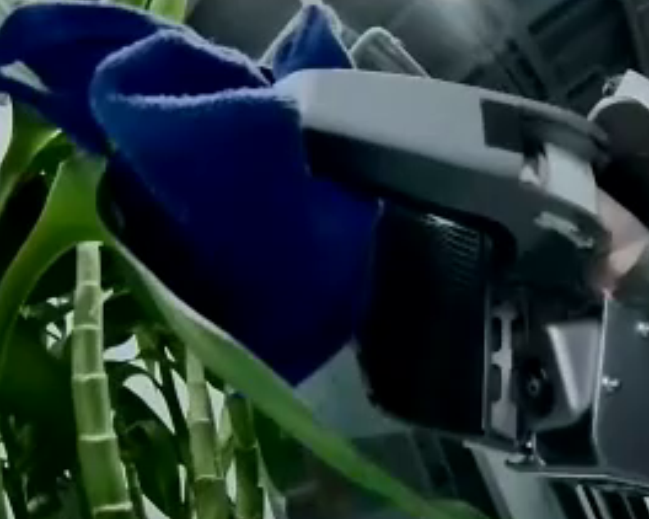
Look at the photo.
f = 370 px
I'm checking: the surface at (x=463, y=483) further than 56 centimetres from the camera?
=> Yes
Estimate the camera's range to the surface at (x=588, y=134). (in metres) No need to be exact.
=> Approx. 0.11 metres
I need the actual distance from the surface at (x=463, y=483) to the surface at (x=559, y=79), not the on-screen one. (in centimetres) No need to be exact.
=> Approx. 262 centimetres
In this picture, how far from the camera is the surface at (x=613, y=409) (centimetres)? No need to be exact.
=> Approx. 8 centimetres
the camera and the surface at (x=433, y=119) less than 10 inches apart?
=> Yes
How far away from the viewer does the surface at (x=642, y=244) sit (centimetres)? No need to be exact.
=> Approx. 10 centimetres
